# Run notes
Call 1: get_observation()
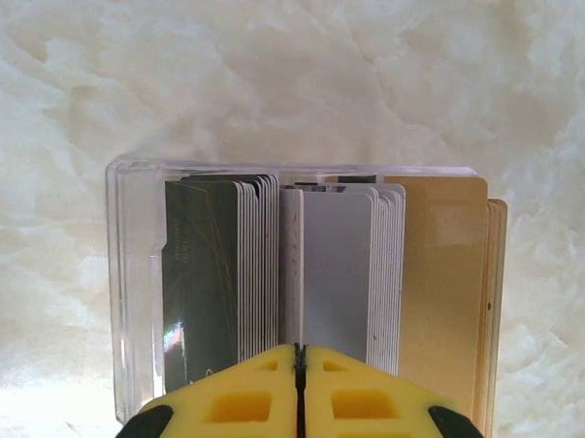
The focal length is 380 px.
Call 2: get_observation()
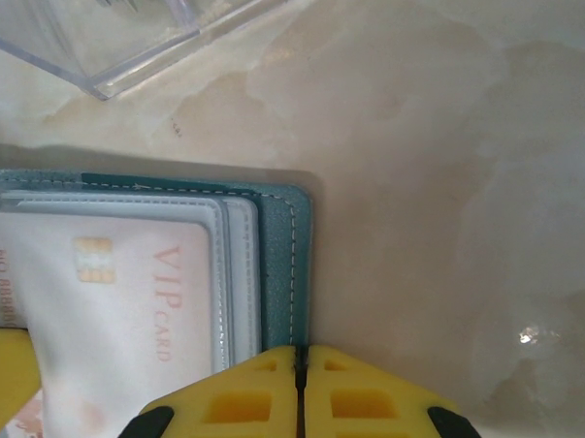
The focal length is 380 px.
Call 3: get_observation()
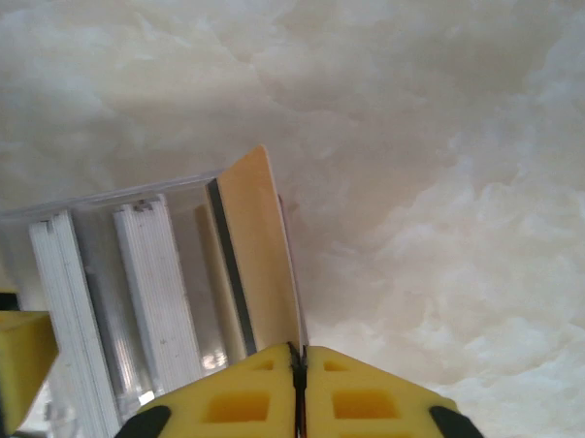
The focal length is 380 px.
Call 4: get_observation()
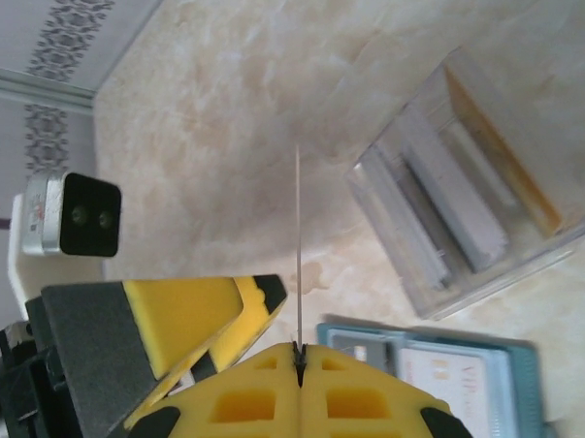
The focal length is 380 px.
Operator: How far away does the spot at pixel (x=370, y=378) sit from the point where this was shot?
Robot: about 7.2 cm
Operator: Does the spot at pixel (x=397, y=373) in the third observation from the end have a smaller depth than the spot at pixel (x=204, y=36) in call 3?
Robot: yes
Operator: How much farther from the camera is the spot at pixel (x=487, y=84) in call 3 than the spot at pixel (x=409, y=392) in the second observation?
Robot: 10.9 cm
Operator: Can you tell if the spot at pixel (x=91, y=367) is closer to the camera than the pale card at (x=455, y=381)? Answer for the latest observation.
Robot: yes
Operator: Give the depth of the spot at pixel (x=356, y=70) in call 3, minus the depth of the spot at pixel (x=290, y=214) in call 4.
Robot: -17.9 cm
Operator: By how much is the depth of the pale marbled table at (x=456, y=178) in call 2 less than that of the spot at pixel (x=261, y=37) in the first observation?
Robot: 8.4 cm
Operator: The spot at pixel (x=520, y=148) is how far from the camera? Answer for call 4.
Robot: about 15.6 cm
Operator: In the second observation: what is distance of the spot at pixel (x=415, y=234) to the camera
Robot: about 8.1 cm
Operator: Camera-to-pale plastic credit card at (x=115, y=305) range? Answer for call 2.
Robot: about 9.1 cm
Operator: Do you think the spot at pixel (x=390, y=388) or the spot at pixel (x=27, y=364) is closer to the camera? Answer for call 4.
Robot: the spot at pixel (x=390, y=388)
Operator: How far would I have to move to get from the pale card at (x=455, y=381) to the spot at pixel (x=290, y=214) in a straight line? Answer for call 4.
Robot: about 19.1 cm
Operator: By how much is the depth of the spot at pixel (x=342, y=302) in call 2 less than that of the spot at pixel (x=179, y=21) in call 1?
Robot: 6.0 cm
